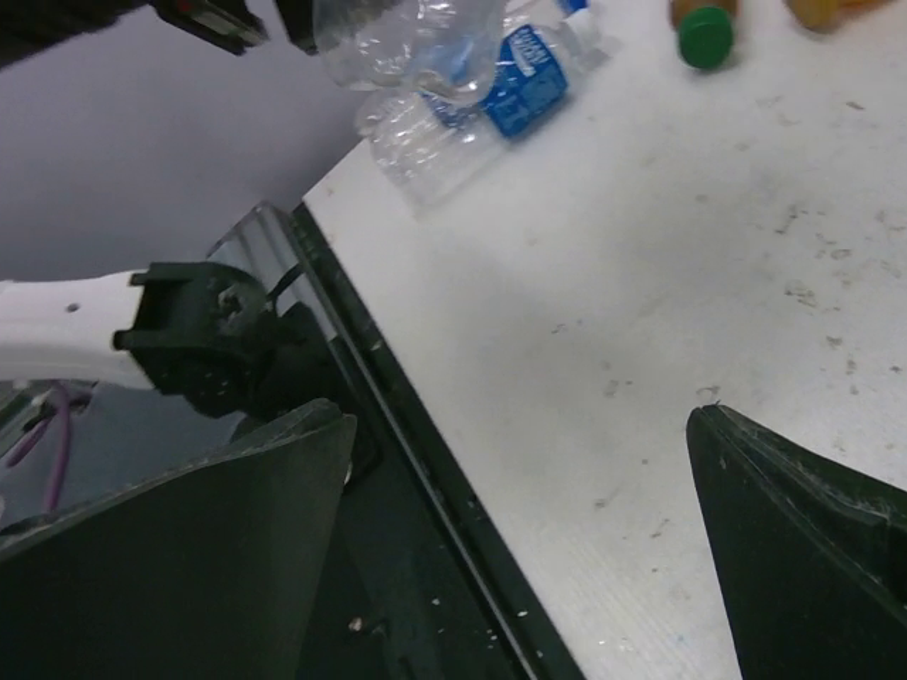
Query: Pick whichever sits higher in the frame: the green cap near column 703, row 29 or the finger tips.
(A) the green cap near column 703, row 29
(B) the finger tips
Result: A
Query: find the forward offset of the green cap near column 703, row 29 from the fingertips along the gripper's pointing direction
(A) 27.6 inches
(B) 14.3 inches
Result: B
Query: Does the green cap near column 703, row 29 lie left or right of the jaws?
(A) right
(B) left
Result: A
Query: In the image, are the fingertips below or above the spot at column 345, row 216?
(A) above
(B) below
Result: B
